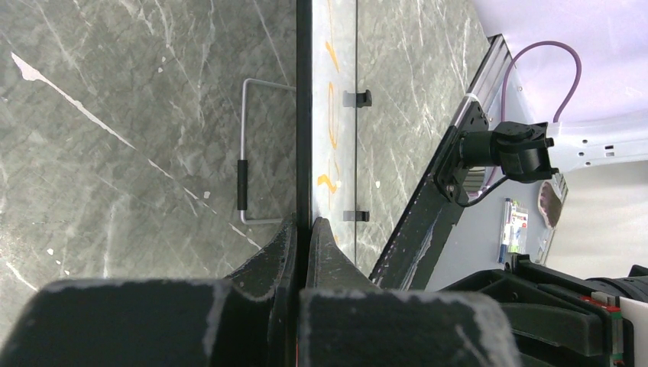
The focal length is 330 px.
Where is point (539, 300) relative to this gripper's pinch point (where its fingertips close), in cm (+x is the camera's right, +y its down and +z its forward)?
(15.2, 6.0, 7.1)

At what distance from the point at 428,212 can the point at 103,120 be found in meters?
0.461

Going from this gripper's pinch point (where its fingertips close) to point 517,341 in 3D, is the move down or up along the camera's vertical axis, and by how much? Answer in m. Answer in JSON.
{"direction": "down", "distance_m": 0.089}

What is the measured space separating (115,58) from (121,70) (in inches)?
0.41

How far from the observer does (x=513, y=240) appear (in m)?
0.736

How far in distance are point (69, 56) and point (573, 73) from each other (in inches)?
33.35

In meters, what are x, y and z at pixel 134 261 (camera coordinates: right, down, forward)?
(-0.166, 0.066, 0.288)

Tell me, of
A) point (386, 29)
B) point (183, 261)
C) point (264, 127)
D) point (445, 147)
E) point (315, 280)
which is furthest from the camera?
point (445, 147)

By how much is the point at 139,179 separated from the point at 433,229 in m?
0.445

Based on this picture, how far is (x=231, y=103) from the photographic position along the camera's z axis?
0.338 meters

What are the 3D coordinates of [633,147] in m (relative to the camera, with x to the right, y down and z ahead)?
(0.396, -0.048, 0.417)

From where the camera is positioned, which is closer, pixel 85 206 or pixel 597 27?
pixel 85 206

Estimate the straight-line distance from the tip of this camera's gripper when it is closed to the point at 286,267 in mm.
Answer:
63

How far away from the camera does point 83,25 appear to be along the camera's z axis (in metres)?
0.261

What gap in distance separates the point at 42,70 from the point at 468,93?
621mm

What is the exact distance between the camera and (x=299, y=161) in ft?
0.413

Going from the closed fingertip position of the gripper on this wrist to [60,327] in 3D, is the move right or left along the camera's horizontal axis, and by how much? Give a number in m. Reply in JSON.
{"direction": "left", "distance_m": 0.019}

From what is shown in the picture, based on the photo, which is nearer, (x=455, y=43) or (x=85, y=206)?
(x=85, y=206)

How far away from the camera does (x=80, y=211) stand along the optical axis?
26.3cm

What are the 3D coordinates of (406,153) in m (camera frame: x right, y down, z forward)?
(0.130, -0.050, 0.514)

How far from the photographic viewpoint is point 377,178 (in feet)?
1.558

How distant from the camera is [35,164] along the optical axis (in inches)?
9.68

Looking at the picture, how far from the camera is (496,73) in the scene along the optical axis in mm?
683

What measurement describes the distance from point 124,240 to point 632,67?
869 millimetres

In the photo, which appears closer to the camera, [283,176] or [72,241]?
[72,241]

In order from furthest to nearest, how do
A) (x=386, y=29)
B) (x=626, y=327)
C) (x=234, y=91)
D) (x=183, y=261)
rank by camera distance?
(x=386, y=29) → (x=234, y=91) → (x=183, y=261) → (x=626, y=327)

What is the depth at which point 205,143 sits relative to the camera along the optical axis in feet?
1.061
